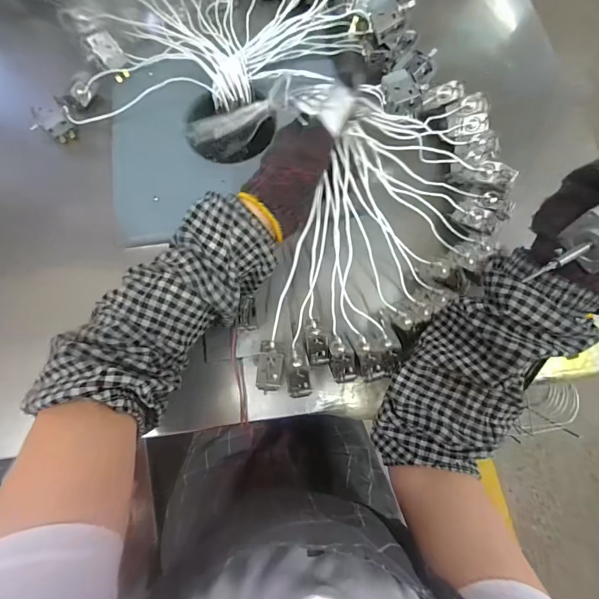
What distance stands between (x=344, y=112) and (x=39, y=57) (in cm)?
67.1

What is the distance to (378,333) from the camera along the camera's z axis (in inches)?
14.30

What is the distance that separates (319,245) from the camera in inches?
14.44

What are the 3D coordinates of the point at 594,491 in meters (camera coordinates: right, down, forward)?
(1.033, 0.674, 1.186)

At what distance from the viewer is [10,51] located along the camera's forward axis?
59.5 centimetres

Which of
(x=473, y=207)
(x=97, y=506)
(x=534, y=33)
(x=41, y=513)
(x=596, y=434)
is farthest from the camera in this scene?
(x=596, y=434)

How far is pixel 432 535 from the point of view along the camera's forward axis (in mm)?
289

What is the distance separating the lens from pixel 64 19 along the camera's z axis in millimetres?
432

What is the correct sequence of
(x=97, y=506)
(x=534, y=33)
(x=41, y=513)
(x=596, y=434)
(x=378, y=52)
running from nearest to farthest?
(x=41, y=513) < (x=97, y=506) < (x=378, y=52) < (x=534, y=33) < (x=596, y=434)

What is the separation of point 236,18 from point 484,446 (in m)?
0.702

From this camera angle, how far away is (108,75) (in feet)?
1.564

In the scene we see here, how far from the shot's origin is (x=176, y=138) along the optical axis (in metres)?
0.484

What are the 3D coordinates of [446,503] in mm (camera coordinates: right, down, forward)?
(127, 177, 294)

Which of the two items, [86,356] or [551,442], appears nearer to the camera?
[86,356]

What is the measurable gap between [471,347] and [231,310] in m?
0.219

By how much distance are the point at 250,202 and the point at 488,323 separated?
0.765 ft

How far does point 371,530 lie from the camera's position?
29.6 cm

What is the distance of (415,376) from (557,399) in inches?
13.68

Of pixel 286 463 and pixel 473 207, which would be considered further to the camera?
pixel 286 463

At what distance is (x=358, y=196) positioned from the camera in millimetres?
361

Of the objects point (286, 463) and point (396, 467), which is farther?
point (286, 463)

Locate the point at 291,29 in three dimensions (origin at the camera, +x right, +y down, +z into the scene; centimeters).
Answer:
(-1.1, -36.9, 46.3)

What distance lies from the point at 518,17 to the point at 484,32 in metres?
0.052
